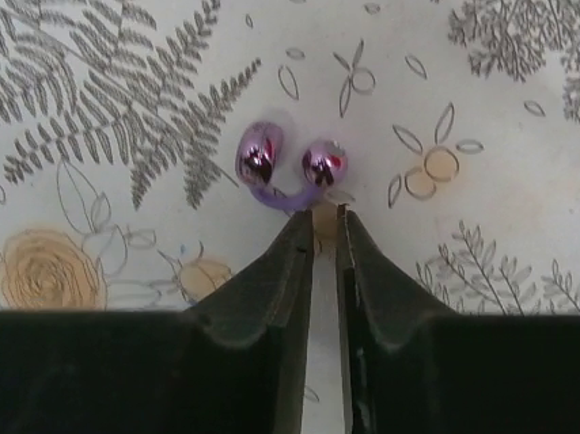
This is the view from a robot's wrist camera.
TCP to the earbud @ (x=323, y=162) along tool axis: 13 millimeters
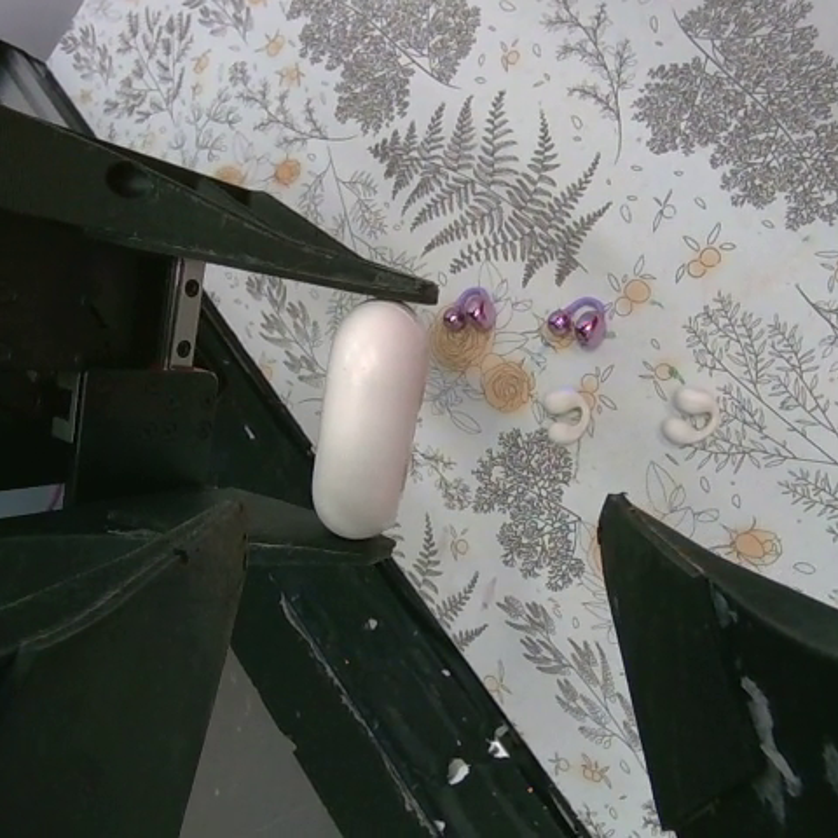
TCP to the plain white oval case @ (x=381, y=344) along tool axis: 44 millimeters
